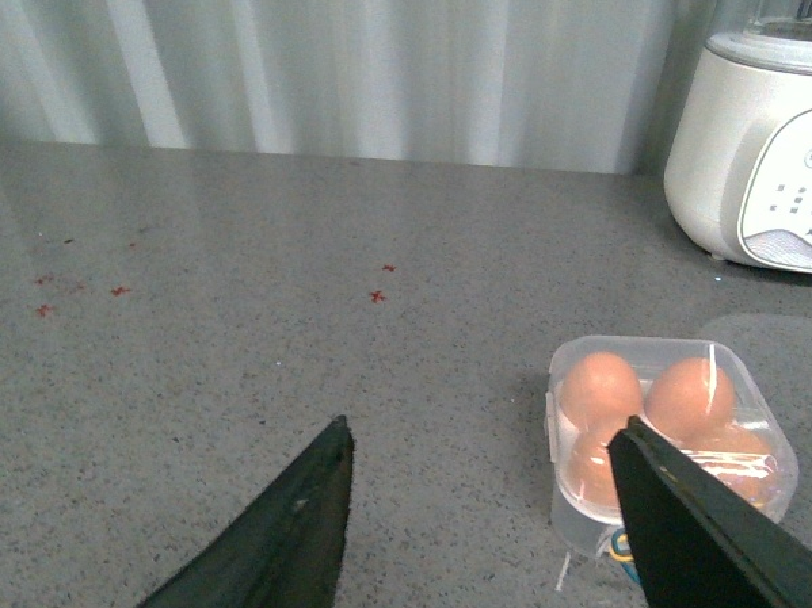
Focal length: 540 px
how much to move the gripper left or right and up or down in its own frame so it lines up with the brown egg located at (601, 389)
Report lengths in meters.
The alignment correction needed for the brown egg located at (601, 389) in the tool frame is 0.073 meters right and 0.089 meters down.
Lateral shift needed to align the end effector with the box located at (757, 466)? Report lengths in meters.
For the box located at (757, 466): 0.124 meters right.
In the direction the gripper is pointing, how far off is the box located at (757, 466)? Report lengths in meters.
Looks like 0.083 meters.
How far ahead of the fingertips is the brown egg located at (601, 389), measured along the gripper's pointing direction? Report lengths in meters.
About 0.133 meters.
